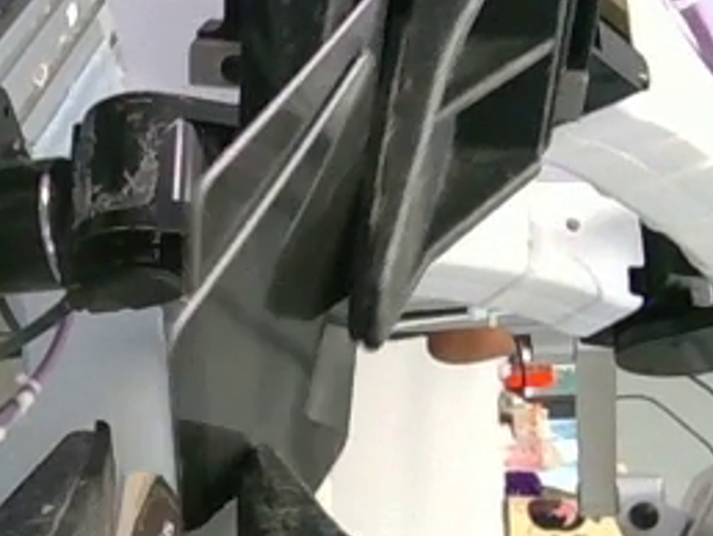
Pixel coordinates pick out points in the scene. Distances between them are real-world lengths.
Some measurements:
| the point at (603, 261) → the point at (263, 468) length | 15.9 inches |
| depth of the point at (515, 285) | 20.0 inches |
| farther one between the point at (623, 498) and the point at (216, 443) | the point at (623, 498) |
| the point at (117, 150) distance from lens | 17.7 inches |
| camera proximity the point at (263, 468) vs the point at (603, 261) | the point at (263, 468) |
